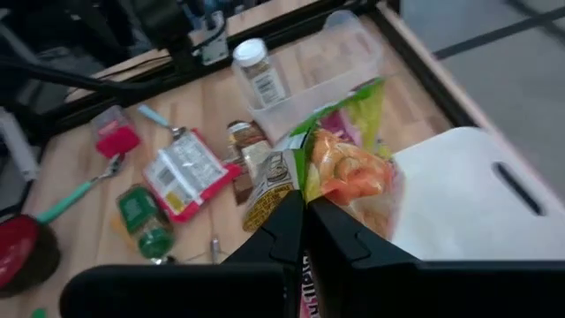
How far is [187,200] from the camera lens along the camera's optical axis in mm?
394

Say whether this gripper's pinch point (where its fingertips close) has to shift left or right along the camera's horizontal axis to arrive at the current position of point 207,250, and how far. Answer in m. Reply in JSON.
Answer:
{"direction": "left", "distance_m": 0.107}

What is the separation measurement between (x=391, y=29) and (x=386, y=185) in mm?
463

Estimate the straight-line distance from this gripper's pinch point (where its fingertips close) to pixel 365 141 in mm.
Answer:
38

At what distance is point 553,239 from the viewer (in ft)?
0.769

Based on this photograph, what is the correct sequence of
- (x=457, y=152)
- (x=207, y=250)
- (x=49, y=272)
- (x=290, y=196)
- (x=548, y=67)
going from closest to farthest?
(x=290, y=196) < (x=457, y=152) < (x=207, y=250) < (x=49, y=272) < (x=548, y=67)

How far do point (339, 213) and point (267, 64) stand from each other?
1.197 feet

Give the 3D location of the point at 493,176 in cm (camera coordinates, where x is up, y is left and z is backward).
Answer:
(-1.9, -20.9, -27.9)

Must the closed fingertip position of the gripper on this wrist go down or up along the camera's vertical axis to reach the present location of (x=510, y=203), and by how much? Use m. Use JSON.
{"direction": "down", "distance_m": 0.026}

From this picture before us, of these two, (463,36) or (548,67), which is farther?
(463,36)

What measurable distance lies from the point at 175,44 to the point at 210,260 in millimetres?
397

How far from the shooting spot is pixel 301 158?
103 mm

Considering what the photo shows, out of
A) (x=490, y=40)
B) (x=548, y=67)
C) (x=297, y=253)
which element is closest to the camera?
(x=297, y=253)

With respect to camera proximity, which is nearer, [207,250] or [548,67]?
[207,250]

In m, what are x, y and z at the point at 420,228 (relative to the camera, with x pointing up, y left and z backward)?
(-0.079, -0.155, -0.317)

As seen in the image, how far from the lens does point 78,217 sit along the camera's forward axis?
47.9 cm

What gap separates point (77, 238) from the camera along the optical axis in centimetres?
45.4

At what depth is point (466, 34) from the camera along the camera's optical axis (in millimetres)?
1580

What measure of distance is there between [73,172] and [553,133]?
1.630 m

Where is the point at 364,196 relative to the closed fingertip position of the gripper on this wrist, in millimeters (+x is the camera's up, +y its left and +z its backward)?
(3, -22, -3)

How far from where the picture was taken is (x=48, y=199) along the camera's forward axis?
52.5cm

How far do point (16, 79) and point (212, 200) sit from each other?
507 mm

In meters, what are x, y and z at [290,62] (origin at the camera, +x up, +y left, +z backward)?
(0.178, -0.017, -0.539)

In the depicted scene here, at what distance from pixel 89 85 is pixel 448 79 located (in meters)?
0.635

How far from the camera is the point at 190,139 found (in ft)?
1.490

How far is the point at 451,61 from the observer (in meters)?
1.501

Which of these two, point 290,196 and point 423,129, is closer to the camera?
point 290,196
